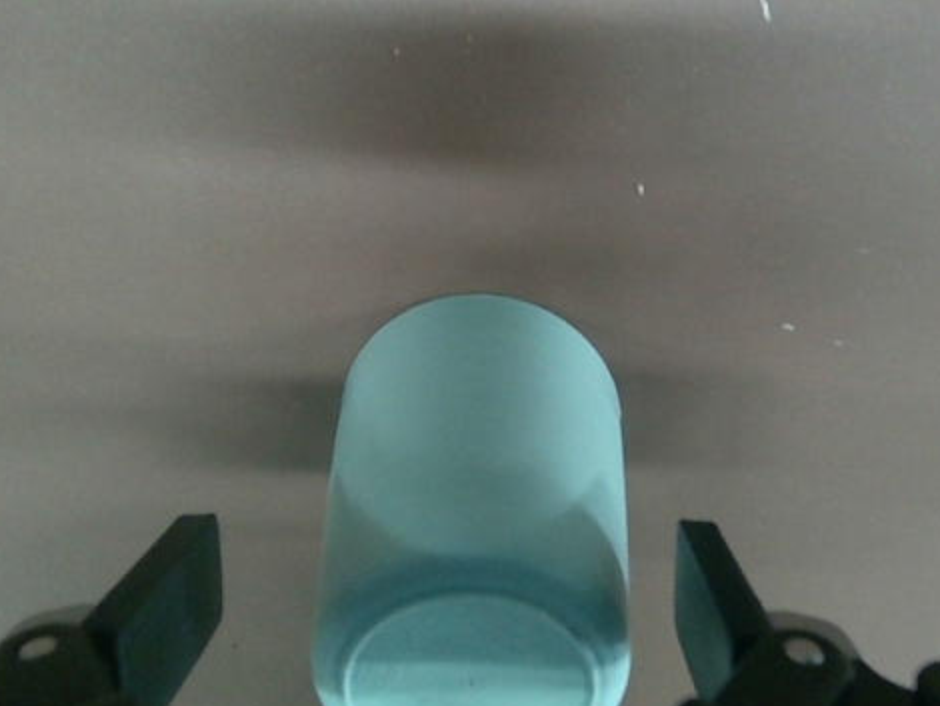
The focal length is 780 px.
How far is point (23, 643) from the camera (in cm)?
10.7
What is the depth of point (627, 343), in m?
0.199
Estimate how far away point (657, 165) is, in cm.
18.2
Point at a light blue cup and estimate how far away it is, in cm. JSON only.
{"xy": [473, 609], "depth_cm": 12.5}
